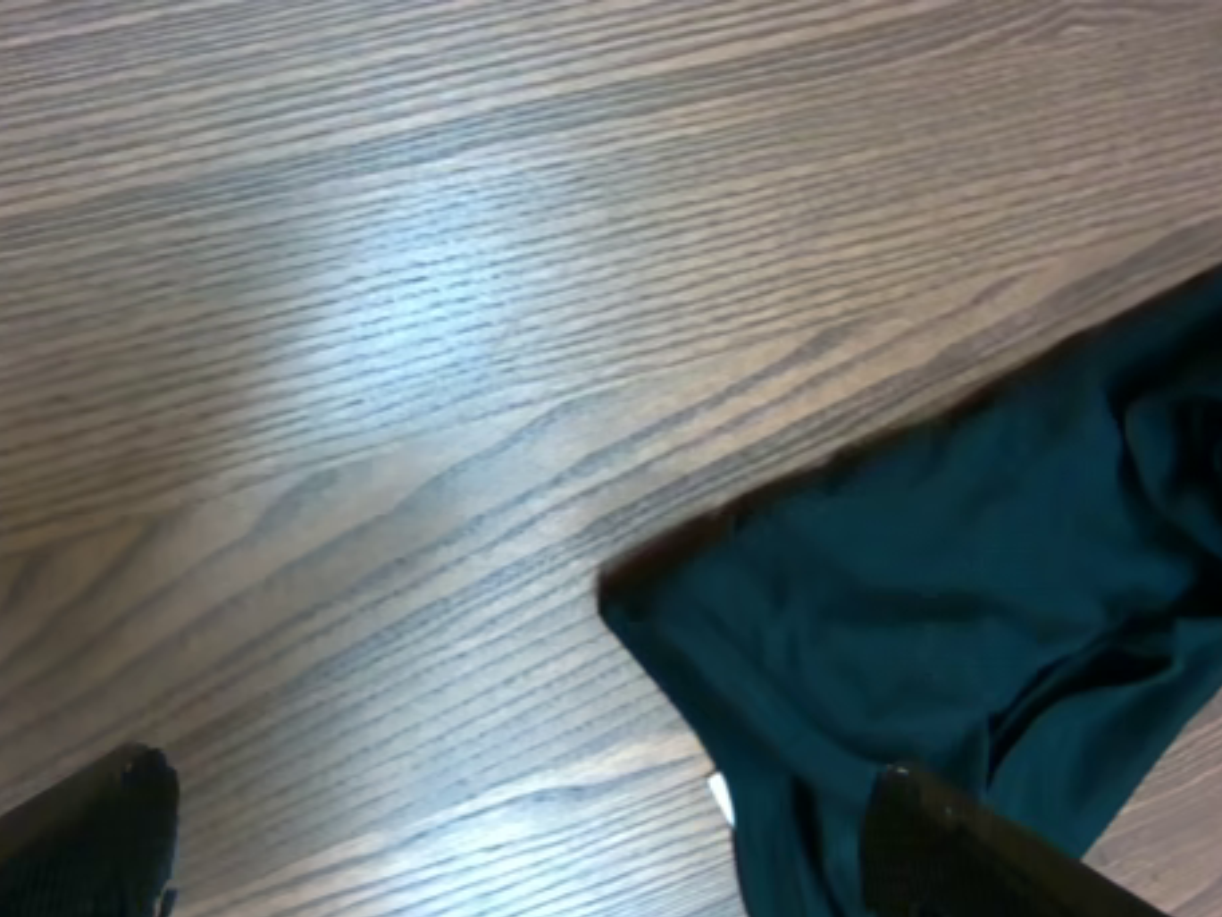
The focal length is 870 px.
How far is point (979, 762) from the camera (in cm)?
31.3
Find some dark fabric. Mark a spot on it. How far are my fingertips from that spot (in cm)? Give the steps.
Where the fingertips would meet: pixel (515, 793), depth ≈ 9.5 cm
Dark fabric: pixel (979, 612), depth ≈ 31.0 cm
Ahead = object depth - fingertip depth = 31.0 - 9.5 = 21.5 cm
Right of the fingertips ≈ 16.4 cm
Down from the fingertips ≈ 1.2 cm
Distance = sqrt(ahead^2 + right^2 + down^2) = sqrt(21.5^2 + 16.4^2 + 1.2^2) = 27.1 cm
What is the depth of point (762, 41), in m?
0.28
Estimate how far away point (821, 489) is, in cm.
30.4
